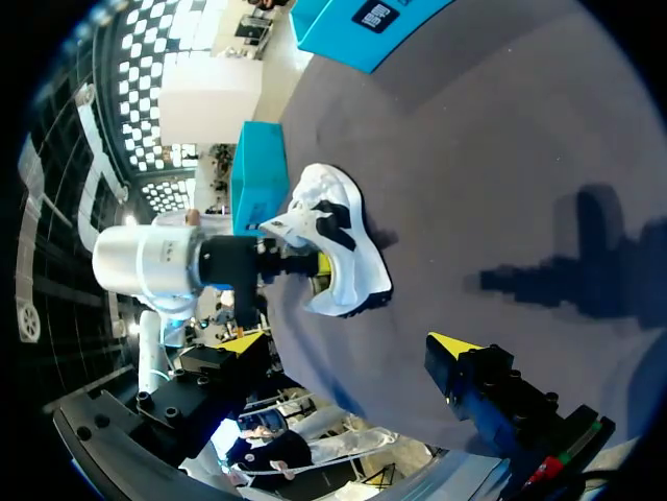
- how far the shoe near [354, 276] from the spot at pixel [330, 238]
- Approx. 0.063m.
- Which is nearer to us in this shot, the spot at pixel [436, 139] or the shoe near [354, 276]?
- The spot at pixel [436, 139].
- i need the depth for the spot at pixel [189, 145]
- Approx. 4.913m.
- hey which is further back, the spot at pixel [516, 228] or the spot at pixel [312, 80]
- The spot at pixel [312, 80].
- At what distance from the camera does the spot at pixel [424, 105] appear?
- Approx. 0.226m.
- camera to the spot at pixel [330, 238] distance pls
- Approx. 0.309m.
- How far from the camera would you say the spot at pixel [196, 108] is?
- Approx. 3.513m.
